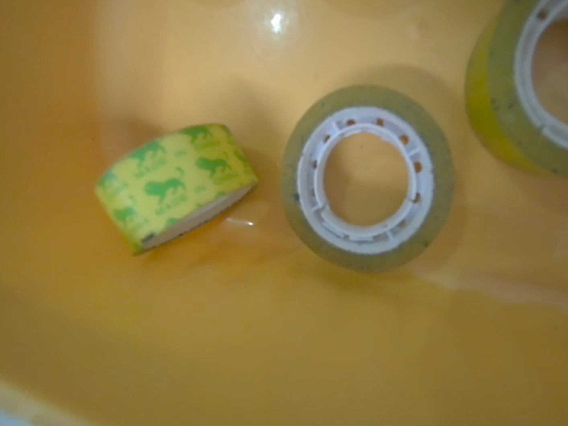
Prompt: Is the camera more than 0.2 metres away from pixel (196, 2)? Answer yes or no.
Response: no

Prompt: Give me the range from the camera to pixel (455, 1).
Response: 0.068 metres

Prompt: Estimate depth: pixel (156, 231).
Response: 0.071 metres

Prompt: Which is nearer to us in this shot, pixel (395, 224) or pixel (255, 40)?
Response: pixel (395, 224)

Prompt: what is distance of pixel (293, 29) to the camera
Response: 0.088 metres

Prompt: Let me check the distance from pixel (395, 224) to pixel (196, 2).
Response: 0.098 metres

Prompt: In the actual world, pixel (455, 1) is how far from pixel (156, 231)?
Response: 0.097 metres

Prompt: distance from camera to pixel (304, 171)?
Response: 0.078 metres

